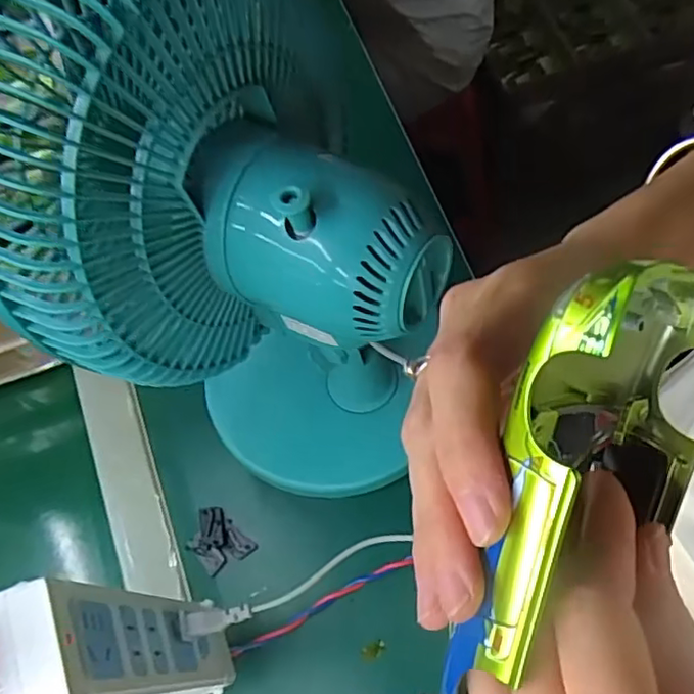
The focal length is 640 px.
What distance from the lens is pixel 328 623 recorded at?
452 millimetres

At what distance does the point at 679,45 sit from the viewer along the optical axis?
126.2cm

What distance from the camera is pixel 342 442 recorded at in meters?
0.50

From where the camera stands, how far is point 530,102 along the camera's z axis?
1240 millimetres

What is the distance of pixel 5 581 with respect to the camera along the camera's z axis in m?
0.54

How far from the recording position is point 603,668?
11.3 centimetres

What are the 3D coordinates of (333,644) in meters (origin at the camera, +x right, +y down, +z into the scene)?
(-0.009, 0.215, 0.446)

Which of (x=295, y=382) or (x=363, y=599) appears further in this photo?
(x=295, y=382)

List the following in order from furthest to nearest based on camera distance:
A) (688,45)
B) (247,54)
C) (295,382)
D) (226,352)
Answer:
(688,45), (295,382), (226,352), (247,54)

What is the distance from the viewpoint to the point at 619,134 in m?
1.29

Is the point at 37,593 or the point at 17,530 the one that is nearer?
the point at 37,593

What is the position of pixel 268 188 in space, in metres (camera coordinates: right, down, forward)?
(-0.034, -0.073, 0.334)

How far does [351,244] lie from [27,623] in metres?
0.20

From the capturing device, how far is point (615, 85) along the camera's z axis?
126.4 centimetres

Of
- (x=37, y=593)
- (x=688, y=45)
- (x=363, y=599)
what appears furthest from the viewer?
(x=688, y=45)

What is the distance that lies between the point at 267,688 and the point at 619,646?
0.39 meters

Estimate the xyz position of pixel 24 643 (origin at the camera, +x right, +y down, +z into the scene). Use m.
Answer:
(-0.122, 0.116, 0.257)

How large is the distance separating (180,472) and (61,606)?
0.25m

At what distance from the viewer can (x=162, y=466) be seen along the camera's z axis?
52.3 cm

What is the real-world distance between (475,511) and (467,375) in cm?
2.9

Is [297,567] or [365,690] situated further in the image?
[297,567]

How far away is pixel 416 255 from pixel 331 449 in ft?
0.74

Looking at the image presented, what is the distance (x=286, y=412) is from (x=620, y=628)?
0.40m
